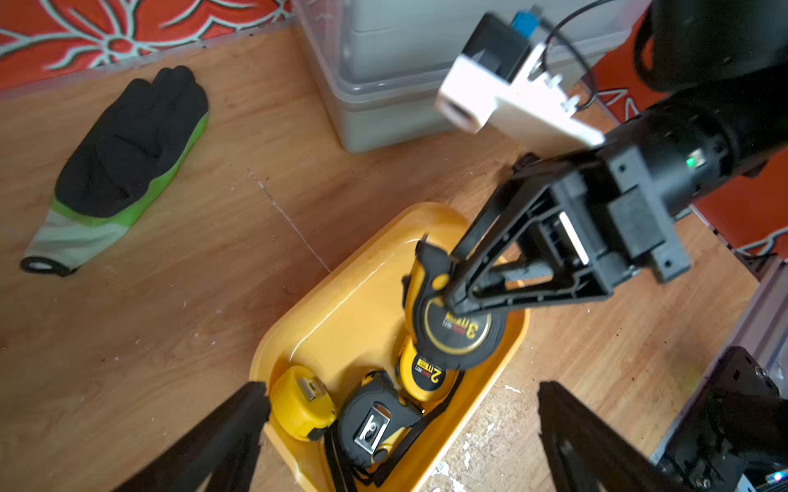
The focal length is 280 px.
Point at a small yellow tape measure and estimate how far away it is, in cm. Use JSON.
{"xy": [298, 402], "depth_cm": 21.6}
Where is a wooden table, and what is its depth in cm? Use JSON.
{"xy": [191, 298], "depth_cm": 27.8}
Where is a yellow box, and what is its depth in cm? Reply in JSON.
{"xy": [353, 306], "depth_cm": 30.4}
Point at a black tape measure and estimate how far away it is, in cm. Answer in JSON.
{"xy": [374, 419], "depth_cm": 24.1}
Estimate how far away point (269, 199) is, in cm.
32.7
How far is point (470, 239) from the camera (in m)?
0.177
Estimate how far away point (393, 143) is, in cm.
38.5
